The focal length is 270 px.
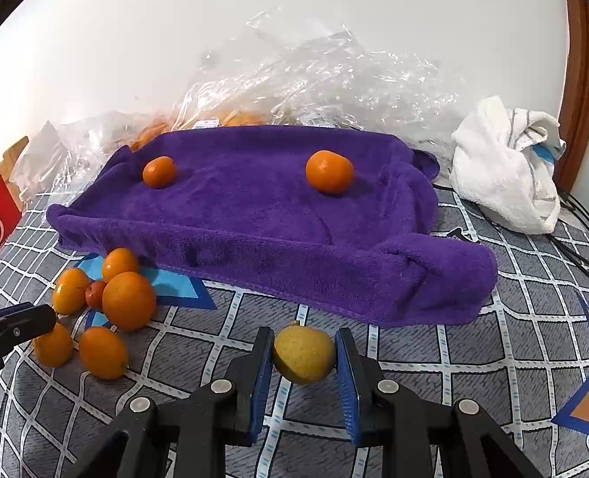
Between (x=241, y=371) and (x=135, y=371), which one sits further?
(x=135, y=371)

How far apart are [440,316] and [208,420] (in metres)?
0.14

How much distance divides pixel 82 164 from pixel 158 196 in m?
0.23

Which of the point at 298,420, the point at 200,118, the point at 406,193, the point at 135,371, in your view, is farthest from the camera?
the point at 200,118

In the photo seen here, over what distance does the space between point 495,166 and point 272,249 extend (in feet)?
0.69

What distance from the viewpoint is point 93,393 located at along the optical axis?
0.366ft

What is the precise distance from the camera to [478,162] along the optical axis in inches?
8.30

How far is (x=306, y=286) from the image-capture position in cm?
15.4

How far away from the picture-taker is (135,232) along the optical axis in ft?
0.57

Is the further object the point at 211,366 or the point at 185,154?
the point at 185,154

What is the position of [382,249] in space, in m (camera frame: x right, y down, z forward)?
(0.047, 0.005, 0.140)

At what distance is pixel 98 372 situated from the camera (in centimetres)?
11.2

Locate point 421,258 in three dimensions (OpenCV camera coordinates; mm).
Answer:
(66, 9, 129)

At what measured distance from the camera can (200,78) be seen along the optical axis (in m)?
0.38

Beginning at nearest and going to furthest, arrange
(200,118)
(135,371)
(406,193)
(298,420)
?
(298,420)
(135,371)
(406,193)
(200,118)

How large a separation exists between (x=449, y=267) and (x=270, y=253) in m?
0.10

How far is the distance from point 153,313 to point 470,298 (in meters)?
0.20

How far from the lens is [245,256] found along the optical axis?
6.26 inches

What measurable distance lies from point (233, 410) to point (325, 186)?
19.1 cm

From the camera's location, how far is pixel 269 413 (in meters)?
0.11

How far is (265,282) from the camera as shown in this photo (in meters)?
0.16

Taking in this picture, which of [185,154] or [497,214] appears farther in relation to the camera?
[185,154]

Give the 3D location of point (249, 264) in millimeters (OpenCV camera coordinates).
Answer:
(-27, 15, 161)
